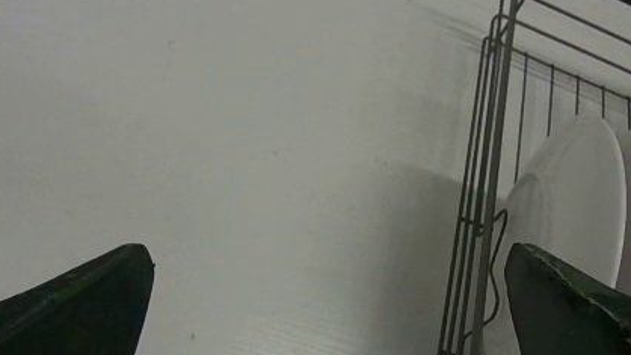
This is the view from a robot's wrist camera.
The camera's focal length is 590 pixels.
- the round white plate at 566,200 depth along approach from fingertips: 13 cm
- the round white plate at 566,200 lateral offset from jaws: right 13 cm
